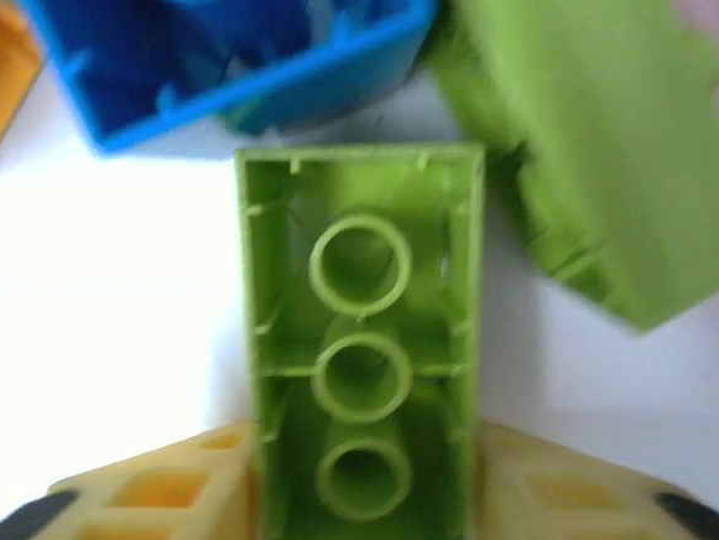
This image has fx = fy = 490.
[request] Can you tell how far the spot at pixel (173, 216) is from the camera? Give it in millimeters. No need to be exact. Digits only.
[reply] 86
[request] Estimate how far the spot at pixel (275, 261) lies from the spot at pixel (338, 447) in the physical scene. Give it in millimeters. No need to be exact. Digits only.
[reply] 29
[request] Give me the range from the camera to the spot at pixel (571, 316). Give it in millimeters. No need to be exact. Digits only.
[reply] 89
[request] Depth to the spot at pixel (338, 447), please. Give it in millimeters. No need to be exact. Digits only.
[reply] 71
